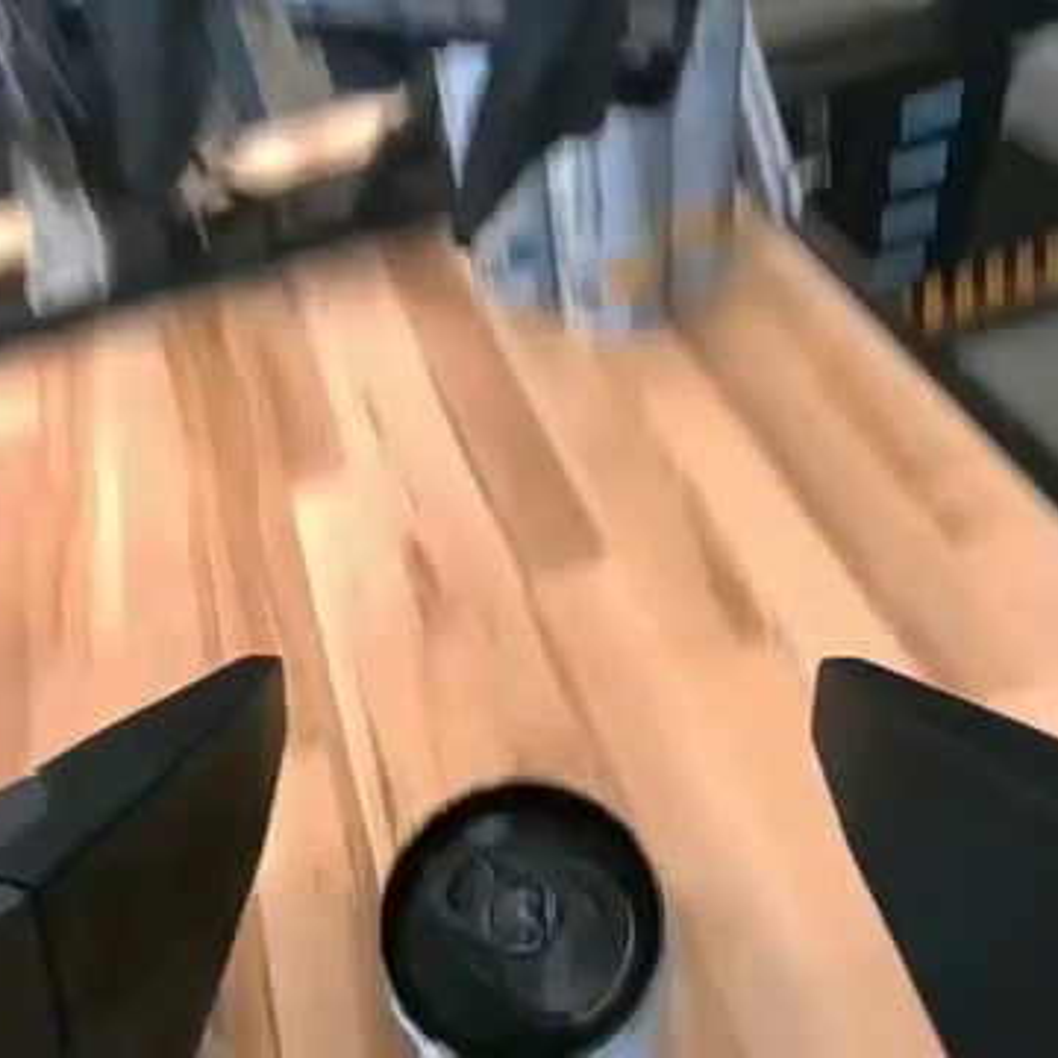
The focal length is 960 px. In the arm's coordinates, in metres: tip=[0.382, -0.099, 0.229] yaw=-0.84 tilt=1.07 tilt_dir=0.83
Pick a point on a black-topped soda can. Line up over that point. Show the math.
Black-topped soda can: at (518, 912)
Spot straight below the gripper: (613, 941)
Error right in the image: about -0.017 m
Error up in the image: about 0.006 m
Image right, in the arm's axes = (cos(yaw), sin(yaw)) = (cos(-0.84), sin(-0.84)) = (0.667, -0.745)
Image up, in the arm's axes = (-sin(yaw), cos(yaw)) = (0.745, 0.667)
Move = error right * image right + error up * image up = -0.017 * (0.667, -0.745) + 0.006 * (0.745, 0.667) = (-0.007, 0.017) m
New position = tip + move = (0.382, -0.099) + (-0.007, 0.017) = (0.375, -0.082) m
Distance to move = sqrt((-0.007)^2 + 0.017^2) = 0.018 m
Lined up already (within 0.02 m)? 0.018 < 0.02, so yes
